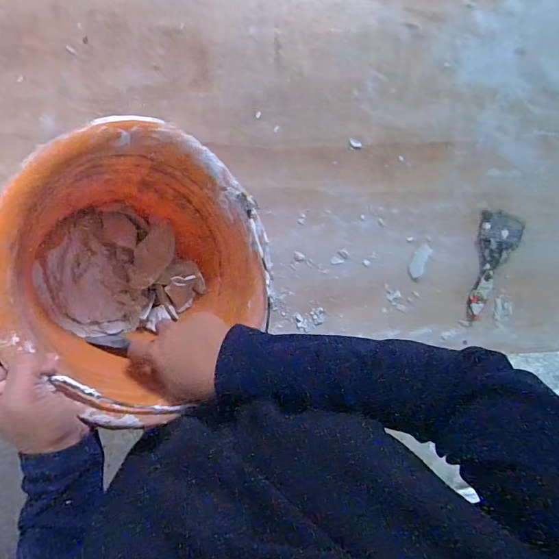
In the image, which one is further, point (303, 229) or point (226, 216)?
point (303, 229)

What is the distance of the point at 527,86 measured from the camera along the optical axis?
0.62 metres

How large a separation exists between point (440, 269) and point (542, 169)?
0.869ft

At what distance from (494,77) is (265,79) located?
0.35 meters

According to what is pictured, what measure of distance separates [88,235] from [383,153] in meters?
0.42

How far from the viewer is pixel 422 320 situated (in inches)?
23.30

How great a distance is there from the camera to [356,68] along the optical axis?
1.916 ft

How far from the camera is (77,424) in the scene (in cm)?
32.0

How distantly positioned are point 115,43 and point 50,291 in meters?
0.34

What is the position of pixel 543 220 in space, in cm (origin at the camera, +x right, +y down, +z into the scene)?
(44.0, -9.7, 67.3)

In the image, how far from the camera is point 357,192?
1.904 ft

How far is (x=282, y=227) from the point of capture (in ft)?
1.84

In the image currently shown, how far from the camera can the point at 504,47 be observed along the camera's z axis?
623mm

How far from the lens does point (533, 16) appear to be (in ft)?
2.03

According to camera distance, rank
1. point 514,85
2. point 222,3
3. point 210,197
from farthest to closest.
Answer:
point 514,85 → point 222,3 → point 210,197

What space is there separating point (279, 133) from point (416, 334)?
34.7cm

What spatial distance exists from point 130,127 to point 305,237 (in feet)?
0.94

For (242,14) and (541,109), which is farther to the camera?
(541,109)

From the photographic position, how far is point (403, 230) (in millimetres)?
593

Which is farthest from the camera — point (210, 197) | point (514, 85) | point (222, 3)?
point (514, 85)

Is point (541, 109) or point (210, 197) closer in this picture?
point (210, 197)

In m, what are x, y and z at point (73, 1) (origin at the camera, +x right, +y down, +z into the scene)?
(-0.266, -0.360, 0.523)

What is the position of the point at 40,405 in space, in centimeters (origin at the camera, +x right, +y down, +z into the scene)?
(-16.9, 8.9, 28.6)
